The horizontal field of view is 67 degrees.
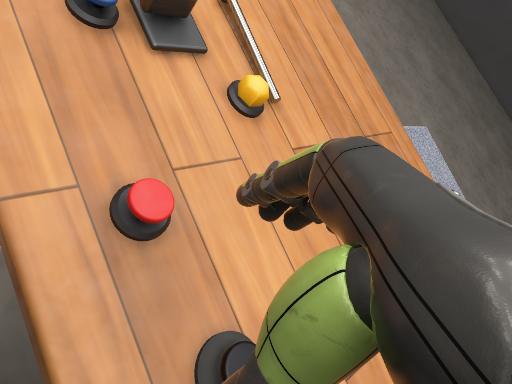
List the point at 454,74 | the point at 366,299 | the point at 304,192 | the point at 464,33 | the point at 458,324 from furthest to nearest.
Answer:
1. the point at 464,33
2. the point at 454,74
3. the point at 304,192
4. the point at 366,299
5. the point at 458,324

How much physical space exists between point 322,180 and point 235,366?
360 mm

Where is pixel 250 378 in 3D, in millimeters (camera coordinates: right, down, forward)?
(-2, 56, 117)

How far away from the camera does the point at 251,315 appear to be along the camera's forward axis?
51.5 cm

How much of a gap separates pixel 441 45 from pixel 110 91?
4662mm

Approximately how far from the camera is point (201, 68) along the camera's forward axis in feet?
2.195

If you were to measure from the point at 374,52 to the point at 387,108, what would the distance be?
7.756ft

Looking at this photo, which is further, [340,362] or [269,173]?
[269,173]

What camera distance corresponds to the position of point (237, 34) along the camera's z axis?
0.776m

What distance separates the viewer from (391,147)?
3.111 feet

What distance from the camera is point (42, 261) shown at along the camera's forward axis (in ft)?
1.309

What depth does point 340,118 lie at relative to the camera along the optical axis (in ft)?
2.845

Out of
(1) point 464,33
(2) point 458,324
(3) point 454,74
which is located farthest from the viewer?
(1) point 464,33

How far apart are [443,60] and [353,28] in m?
1.601

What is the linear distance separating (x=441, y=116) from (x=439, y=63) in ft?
3.118

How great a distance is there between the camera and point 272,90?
732mm

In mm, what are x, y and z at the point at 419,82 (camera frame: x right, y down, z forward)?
(1448, -970, 3425)

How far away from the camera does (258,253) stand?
1.860ft

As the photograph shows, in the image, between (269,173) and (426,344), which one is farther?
(269,173)

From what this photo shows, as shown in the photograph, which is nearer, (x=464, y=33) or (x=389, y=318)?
(x=389, y=318)

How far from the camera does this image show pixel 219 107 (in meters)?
0.653

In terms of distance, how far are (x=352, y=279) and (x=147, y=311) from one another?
39.1 centimetres

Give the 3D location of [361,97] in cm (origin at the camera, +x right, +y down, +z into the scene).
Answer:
(26.5, -23.7, 97.0)
